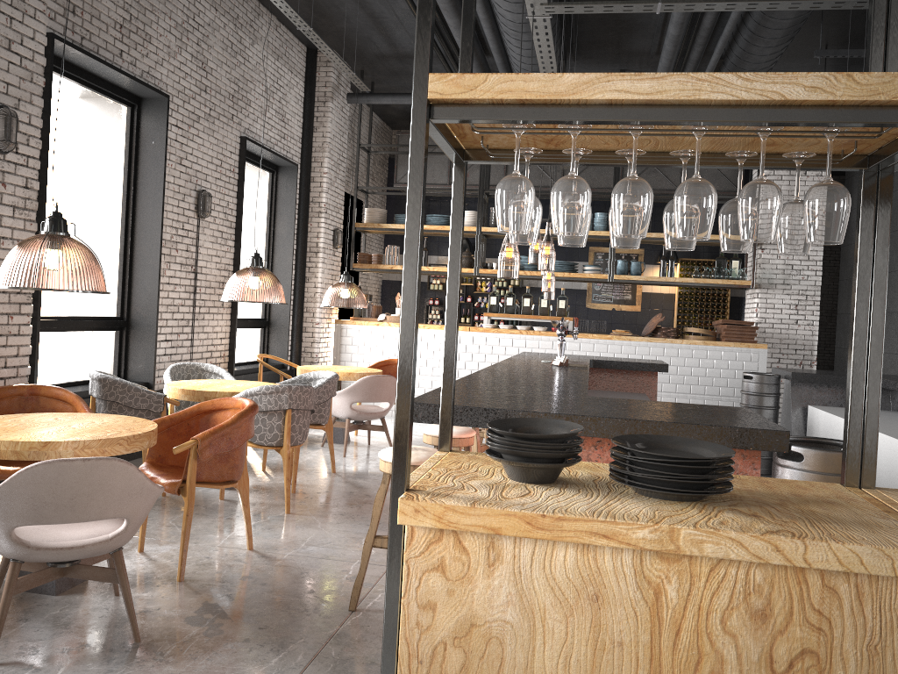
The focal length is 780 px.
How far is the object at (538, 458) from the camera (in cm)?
207.3
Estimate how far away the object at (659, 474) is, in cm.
199.1
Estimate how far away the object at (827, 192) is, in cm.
181.0
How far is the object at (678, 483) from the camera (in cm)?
199.0
